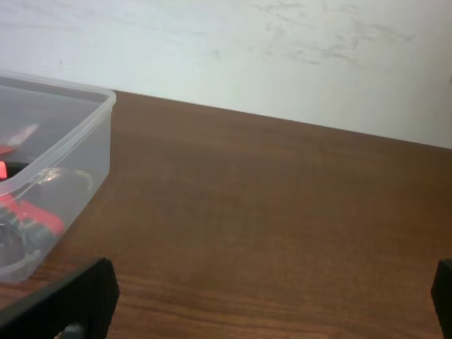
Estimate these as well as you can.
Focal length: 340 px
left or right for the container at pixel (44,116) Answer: left
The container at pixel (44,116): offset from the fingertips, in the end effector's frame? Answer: 9.9 inches left, then 1.8 inches down, then 10.7 inches forward.
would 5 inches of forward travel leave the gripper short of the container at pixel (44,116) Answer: Yes.
